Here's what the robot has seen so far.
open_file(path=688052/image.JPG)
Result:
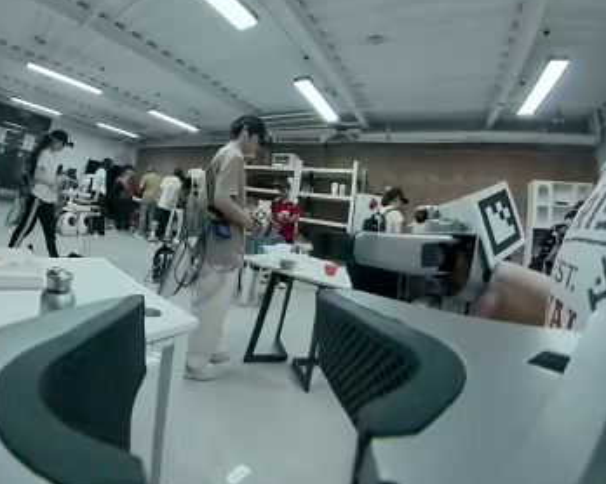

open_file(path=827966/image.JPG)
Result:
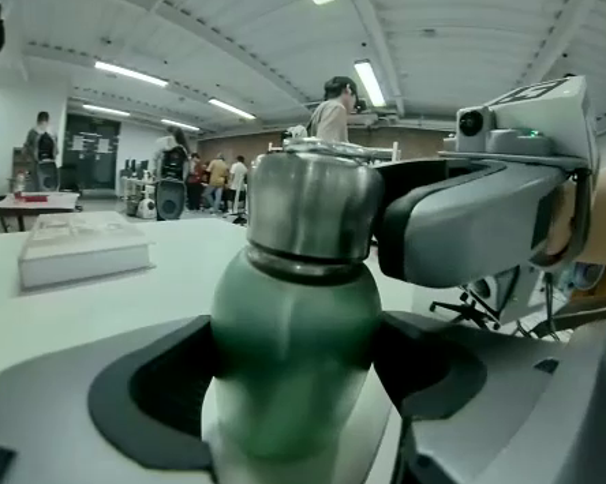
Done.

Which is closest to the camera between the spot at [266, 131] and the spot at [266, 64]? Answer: the spot at [266, 64]
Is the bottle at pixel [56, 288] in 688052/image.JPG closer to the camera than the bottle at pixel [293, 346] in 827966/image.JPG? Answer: no
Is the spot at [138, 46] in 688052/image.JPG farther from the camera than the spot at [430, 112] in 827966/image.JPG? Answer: no
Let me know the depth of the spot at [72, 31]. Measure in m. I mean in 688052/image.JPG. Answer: 1.69 m
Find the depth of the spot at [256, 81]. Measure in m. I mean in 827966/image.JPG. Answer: 3.09 m
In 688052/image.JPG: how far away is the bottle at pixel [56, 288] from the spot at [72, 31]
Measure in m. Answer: 3.68 m
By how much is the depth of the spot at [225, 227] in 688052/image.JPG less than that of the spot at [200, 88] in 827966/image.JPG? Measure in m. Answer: 1.97 m
